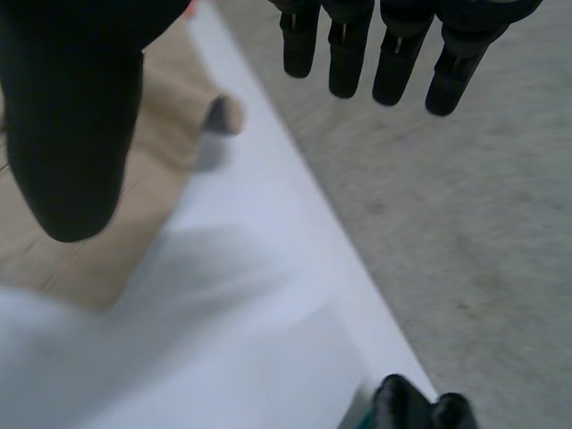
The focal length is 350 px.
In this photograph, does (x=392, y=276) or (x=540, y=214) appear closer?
(x=540, y=214)

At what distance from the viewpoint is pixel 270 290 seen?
1.205 feet

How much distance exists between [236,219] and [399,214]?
0.311 m

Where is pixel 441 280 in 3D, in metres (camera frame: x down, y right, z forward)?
(0.108, 0.249, 0.553)

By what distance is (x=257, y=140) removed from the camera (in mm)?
548

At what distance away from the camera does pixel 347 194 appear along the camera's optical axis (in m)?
0.628

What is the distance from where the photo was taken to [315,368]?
0.354 m

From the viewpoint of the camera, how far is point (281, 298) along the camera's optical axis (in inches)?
14.81

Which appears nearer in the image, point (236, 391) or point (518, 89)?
point (236, 391)

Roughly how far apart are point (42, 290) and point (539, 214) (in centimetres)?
57.2

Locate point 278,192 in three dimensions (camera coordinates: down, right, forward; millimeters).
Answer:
(-27, -7, 507)

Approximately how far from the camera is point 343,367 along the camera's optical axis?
15.52 inches

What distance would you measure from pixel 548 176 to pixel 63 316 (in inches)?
22.56

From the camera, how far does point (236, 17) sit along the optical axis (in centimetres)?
73.4

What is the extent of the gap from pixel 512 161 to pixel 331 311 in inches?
13.24

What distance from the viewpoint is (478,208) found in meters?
0.523

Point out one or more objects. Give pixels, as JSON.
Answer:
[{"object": "shorts", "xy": [89, 231]}]

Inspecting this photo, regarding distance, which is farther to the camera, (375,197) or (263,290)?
(375,197)
